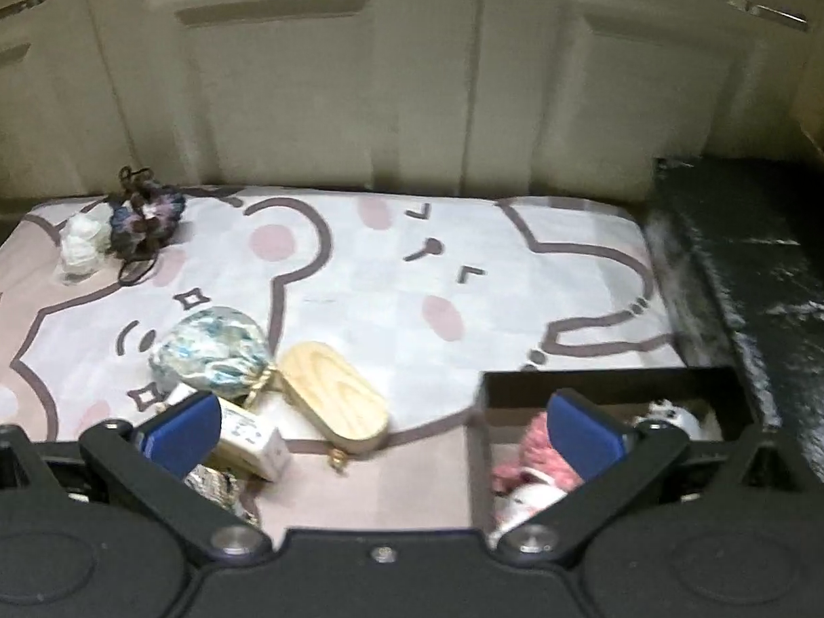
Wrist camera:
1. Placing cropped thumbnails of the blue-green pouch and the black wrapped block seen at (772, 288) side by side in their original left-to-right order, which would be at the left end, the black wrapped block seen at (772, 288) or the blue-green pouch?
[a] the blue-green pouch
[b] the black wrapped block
[a]
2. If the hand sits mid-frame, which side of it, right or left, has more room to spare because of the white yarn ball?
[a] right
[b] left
[a]
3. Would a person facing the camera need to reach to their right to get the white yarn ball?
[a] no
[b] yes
[b]
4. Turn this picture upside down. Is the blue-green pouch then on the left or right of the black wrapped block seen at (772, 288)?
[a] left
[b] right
[b]
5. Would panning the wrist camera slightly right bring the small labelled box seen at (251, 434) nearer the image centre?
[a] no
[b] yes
[a]
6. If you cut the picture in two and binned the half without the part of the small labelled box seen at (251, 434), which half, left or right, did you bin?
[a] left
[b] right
[b]
